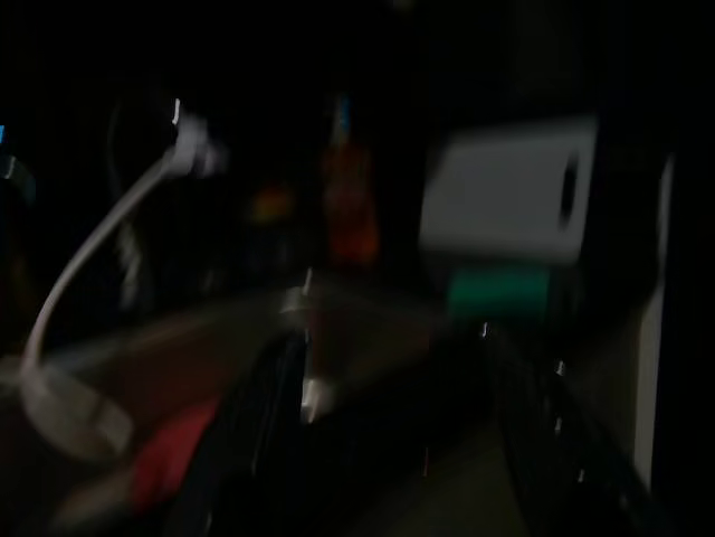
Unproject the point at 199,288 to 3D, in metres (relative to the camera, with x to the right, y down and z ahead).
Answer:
(-0.238, 0.029, 0.684)

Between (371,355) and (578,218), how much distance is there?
1.157 ft

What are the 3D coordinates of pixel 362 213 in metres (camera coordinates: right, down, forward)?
(0.005, -0.091, 0.762)

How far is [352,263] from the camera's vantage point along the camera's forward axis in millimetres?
763

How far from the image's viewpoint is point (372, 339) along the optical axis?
2.111ft

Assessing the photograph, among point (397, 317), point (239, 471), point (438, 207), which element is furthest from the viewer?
point (438, 207)

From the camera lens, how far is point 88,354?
55.8 cm

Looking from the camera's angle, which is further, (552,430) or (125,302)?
(125,302)

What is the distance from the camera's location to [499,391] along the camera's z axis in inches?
3.71

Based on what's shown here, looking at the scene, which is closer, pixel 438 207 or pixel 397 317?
pixel 397 317

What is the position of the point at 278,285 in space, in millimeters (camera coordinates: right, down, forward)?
(-127, 27, 727)

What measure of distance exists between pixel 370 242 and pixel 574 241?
12.24 inches

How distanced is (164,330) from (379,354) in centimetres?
28.8

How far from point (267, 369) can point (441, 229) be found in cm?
77.3

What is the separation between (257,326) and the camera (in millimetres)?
696

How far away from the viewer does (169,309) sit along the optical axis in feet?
2.106

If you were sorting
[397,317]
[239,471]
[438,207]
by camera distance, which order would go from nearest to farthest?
[239,471] < [397,317] < [438,207]

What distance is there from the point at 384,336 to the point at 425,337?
0.070 meters

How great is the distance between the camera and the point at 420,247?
2.616ft

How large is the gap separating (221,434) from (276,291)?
2.148ft

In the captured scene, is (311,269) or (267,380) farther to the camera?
(311,269)

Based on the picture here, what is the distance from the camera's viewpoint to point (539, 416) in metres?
0.079

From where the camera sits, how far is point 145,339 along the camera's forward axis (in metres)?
0.593
